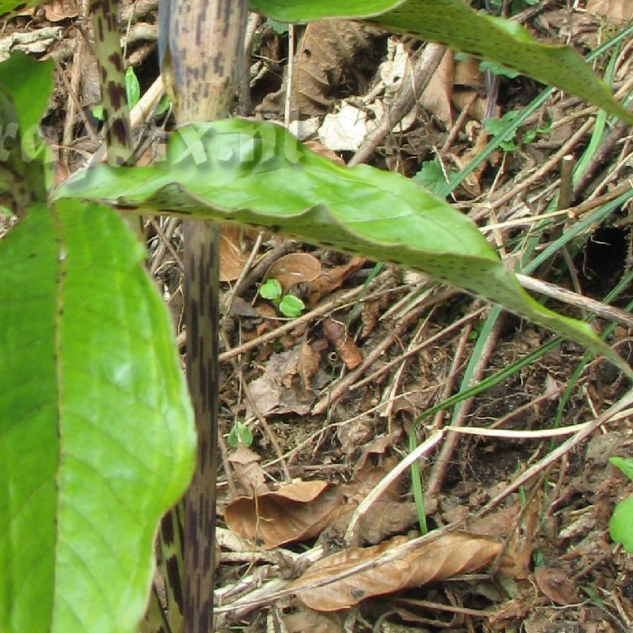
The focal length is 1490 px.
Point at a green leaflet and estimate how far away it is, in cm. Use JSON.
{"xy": [63, 465], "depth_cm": 29.5}
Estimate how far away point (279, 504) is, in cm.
58.4
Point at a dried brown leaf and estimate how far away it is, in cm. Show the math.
Pixel: (393, 567)
Edges: (295, 589), (502, 542)
Span in the image = √((502 - 295)² + (589 - 542)²) = 212 px
Physical span ≈ 7.7 cm
Depth = focal length · physical span / span in the image = 1490 · 7.7 / 212 = 54.1 cm
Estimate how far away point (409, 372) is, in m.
0.606
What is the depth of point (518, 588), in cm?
53.9
